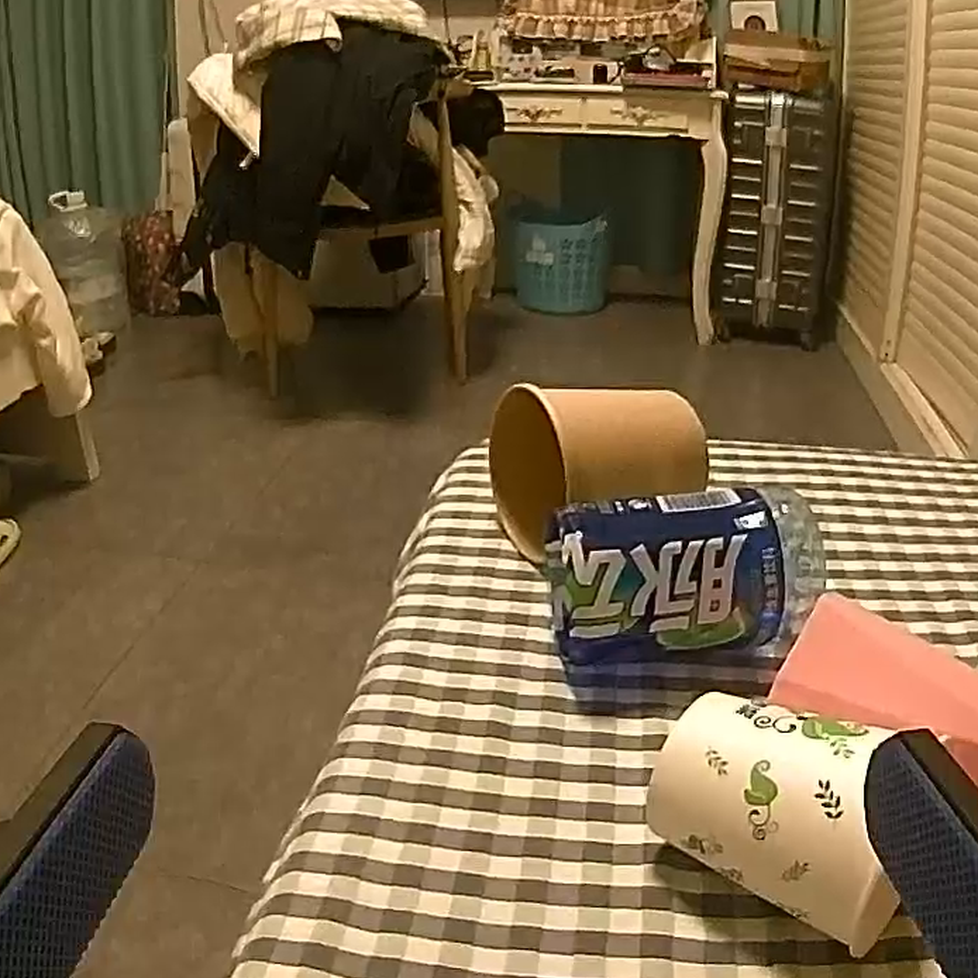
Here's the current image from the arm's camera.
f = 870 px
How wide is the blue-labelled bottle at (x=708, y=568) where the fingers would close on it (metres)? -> 0.064 m, roughly.
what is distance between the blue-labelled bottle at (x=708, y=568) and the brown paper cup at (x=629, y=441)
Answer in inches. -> About 3.9 in.
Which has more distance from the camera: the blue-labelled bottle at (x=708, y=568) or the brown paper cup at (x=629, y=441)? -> Looks like the brown paper cup.
